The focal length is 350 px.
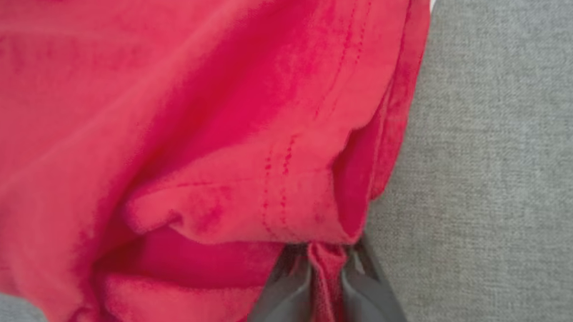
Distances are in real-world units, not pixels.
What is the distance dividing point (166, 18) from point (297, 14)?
52mm

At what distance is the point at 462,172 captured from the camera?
10.4 centimetres

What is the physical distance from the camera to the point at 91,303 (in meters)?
0.108

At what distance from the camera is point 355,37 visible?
0.114m

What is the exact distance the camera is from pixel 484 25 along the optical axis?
0.117m

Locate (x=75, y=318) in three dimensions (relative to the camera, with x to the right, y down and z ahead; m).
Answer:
(-0.064, 0.048, 0.112)

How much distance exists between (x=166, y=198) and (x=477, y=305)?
9.3 centimetres

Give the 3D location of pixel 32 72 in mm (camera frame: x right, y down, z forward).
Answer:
(-89, -31, 138)

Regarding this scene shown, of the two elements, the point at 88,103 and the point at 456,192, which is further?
the point at 88,103

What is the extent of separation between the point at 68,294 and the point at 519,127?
144 mm

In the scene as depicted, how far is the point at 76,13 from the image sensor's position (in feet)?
0.490

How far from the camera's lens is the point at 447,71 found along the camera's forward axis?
115 millimetres

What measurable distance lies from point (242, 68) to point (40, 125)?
74 millimetres

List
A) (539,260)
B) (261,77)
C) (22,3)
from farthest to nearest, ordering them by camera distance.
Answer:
(22,3)
(261,77)
(539,260)

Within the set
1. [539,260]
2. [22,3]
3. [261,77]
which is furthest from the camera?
[22,3]

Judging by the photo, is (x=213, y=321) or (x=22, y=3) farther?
(x=22, y=3)

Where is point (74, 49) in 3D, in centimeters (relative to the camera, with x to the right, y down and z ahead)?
(-7.4, -3.9, 13.8)

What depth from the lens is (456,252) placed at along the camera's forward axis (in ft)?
0.323

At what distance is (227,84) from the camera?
0.380 ft

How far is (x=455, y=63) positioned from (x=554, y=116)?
0.036 meters

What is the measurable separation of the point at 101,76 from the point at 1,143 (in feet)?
0.131

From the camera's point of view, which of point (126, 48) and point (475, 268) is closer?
point (475, 268)

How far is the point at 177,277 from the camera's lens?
4.40 inches
